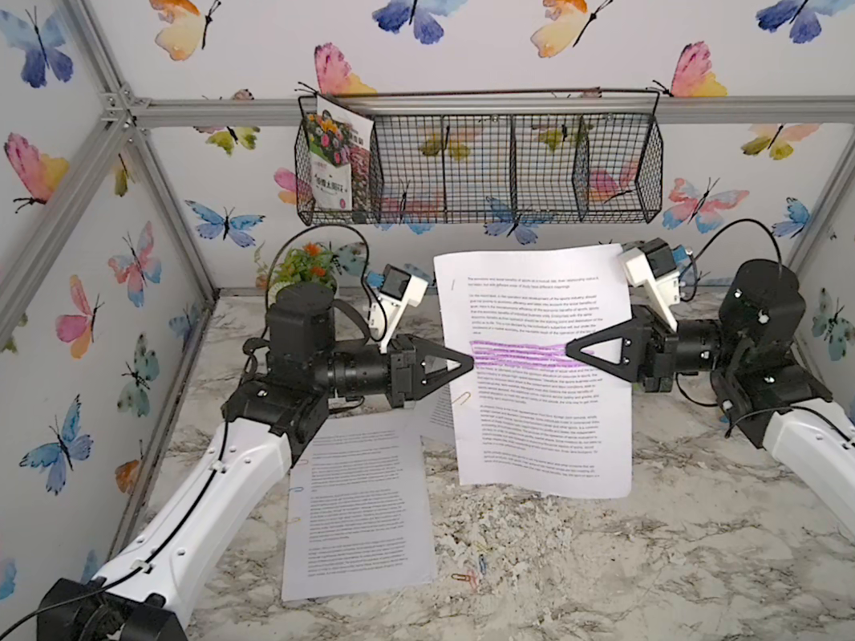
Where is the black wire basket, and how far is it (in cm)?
(429, 158), 99.4 cm
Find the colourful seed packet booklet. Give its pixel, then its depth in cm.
(332, 149), 91.6 cm
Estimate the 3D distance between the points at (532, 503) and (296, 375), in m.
0.486
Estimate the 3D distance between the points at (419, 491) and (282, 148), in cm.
56.1
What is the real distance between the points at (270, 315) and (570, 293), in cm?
30.1
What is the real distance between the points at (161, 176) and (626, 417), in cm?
87.5
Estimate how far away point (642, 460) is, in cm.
99.3
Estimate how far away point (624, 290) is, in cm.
63.8
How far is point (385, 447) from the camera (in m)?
1.003
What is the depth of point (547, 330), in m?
0.649
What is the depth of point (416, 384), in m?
0.663
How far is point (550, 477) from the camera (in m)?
0.713
